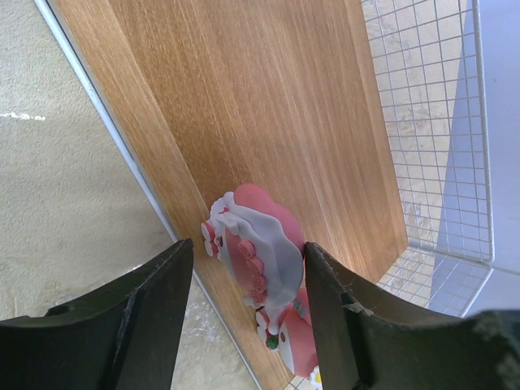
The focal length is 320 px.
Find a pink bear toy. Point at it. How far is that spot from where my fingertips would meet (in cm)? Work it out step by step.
Where the fingertips would meet: pixel (247, 250), depth ≈ 14.8 cm
Pink bear toy: pixel (253, 235), depth ≈ 12.8 cm
Ahead = object depth − fingertip depth = 12.8 − 14.8 = -2.0 cm
Right of the fingertips ≈ 0.4 cm
Down from the fingertips ≈ -0.9 cm
Distance = √(ahead² + right² + down²) = √((-2.0)² + 0.4² + (-0.9)²) = 2.2 cm
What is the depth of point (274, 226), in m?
0.132
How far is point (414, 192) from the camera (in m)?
0.284
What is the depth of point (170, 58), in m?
0.148
